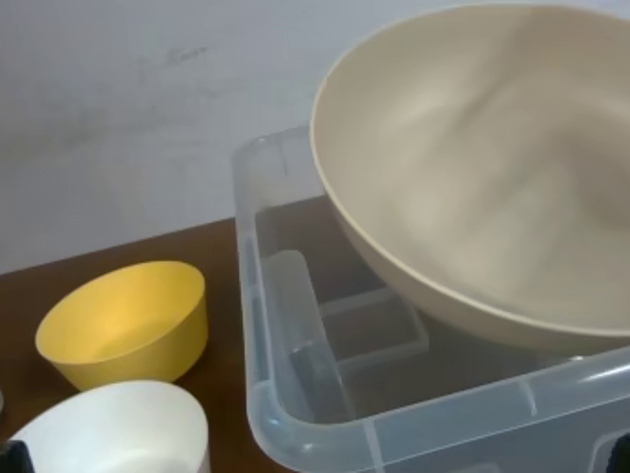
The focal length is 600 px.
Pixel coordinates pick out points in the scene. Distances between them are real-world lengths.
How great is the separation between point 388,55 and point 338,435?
0.197 meters

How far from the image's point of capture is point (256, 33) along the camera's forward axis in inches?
22.29

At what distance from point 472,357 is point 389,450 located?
218 mm

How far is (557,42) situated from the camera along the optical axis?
307 mm

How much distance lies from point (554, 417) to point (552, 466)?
3.4cm

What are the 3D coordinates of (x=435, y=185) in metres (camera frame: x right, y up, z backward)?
(0.060, 0.025, -0.296)

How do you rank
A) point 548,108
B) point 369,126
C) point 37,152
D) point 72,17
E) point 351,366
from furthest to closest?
point 37,152, point 72,17, point 351,366, point 548,108, point 369,126

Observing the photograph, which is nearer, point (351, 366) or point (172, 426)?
point (172, 426)

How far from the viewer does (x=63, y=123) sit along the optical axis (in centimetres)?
58.7

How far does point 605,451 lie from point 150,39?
0.516 metres

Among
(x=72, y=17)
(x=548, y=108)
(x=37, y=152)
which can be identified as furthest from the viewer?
(x=37, y=152)

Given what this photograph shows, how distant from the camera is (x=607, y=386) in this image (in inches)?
6.18

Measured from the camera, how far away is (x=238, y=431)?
1.149 feet

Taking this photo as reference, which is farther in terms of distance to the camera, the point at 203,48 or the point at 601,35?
the point at 203,48

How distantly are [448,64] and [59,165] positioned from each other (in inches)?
17.32

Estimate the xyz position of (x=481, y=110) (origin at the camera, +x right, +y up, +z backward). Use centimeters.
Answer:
(8.8, 6.6, -31.4)

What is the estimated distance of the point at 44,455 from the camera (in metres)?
0.319

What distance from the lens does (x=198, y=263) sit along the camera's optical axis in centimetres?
56.3

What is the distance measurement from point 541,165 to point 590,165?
0.96 inches

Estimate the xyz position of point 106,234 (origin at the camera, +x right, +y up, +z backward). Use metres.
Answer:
(-0.222, 0.001, -0.641)

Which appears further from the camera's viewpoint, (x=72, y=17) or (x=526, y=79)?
(x=72, y=17)

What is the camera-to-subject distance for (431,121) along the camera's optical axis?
0.309m

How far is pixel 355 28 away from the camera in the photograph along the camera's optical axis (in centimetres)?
57.2
